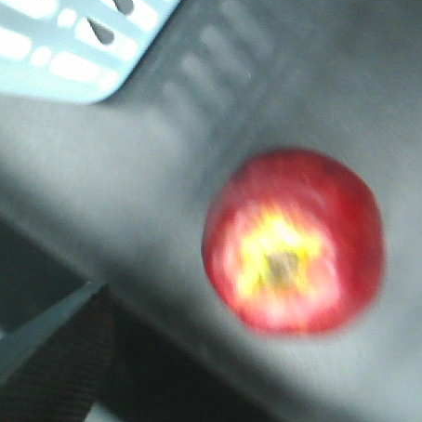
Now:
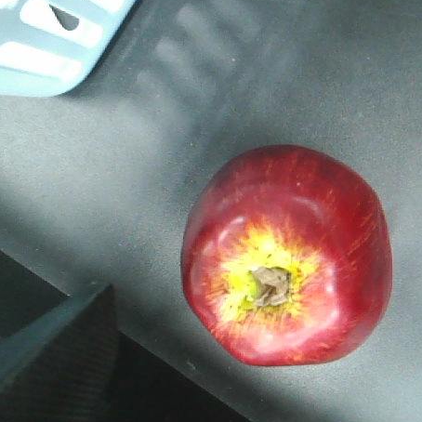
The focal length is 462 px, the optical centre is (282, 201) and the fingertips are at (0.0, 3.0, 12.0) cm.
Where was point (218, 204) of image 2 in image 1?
[238, 195]
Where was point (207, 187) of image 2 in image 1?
[226, 183]
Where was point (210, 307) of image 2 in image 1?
[228, 283]
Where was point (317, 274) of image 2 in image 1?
[321, 256]
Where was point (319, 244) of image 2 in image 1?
[323, 231]
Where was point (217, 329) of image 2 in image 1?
[235, 301]
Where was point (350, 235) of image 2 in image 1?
[351, 224]
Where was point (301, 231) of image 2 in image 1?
[309, 220]
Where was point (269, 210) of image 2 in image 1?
[281, 201]
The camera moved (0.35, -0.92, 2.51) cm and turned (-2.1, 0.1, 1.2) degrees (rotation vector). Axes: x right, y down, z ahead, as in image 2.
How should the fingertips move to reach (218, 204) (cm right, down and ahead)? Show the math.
Match in image 1: (238, 195)
Lens distortion: small
With the camera's turn undone = (238, 195) rotated by (2.1, -0.1, -1.2) degrees = (237, 179)
Shift in y = 179 - 204 = -25 px
Pixels from centre = 179 - 201 = -22 px
Depth = (focal length × move down - pixels from centre × move ahead) / shift = (462 × (-0.92) - (-22) × 2.51) / (-25) = (-425.04 - (-55.22)) / (-25) = -369.82 / (-25) = 14.8 cm
Right of the camera = (x - centre x) × depth / focal length = (218 - 282) × 14.8 / 462 = -2.1 cm
Down from the camera = (y - centre y) × depth / focal length = (204 - 201) × 14.8 / 462 = 0.1 cm
Offset = (right, down, depth) - fingertips = (-2.1, 0.1, 14.8) - (0.0, 3.0, 12.0) = (-2.1, -2.9, 2.8) cm
Would the fingertips close on that exact spot? no
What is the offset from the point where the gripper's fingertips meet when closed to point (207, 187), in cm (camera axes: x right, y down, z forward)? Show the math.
Match in image 1: (226, 183)
Lens distortion: small
With the camera's turn undone = (226, 183) rotated by (2.1, -0.1, -1.2) degrees = (225, 167)
Shift in y = 167 - 187 = -20 px
Pixels from centre = 167 - 201 = -34 px
Depth = (focal length × move down - pixels from centre × move ahead) / shift = (462 × (-0.92) - (-34) × 2.51) / (-20) = (-425.04 - (-85.34)) / (-20) = -339.7 / (-20) = 17.0 cm
Right of the camera = (x - centre x) × depth / focal length = (207 - 282) × 17.0 / 462 = -2.8 cm
Down from the camera = (y - centre y) × depth / focal length = (187 - 201) × 17.0 / 462 = -0.5 cm
Offset = (right, down, depth) - fingertips = (-2.8, -0.5, 17.0) - (0.0, 3.0, 12.0) = (-2.8, -3.5, 5.0) cm
Would the fingertips close on that exact spot? no
